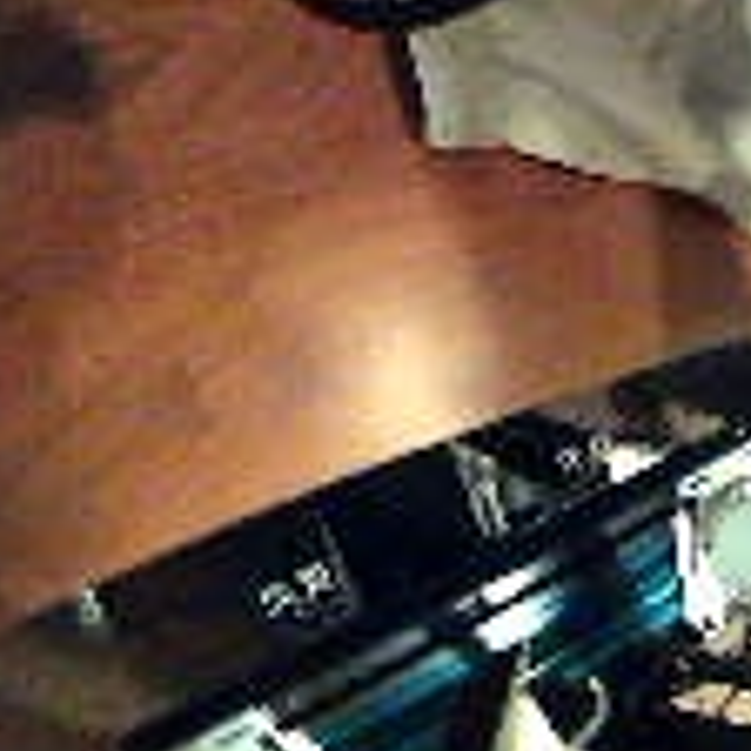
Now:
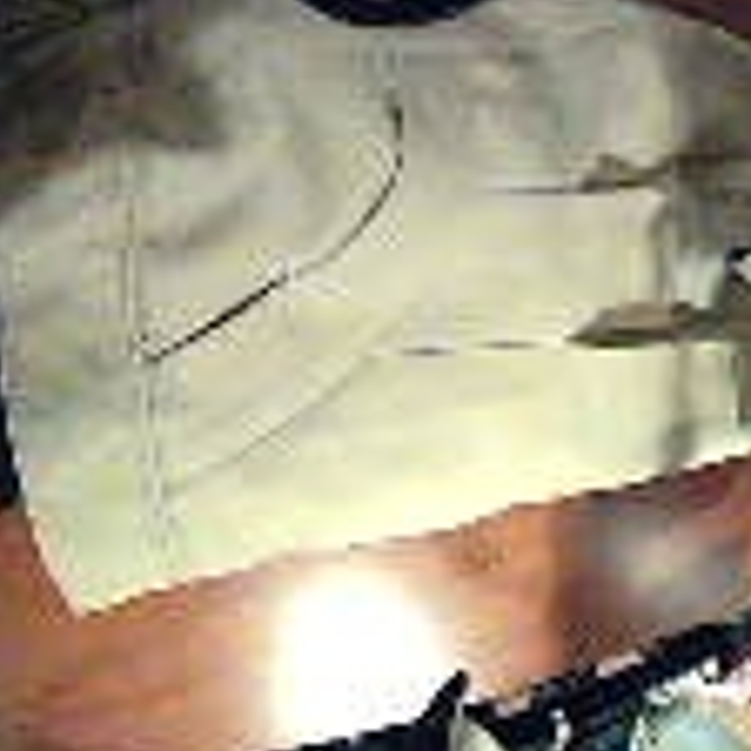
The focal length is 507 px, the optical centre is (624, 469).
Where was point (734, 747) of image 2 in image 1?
out of view
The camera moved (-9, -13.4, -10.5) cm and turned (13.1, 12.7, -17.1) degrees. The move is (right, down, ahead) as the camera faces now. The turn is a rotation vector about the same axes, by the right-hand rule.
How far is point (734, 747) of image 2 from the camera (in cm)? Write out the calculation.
Same point in image 1: out of view, so can't triangulate
Depth ~ 50.2 cm
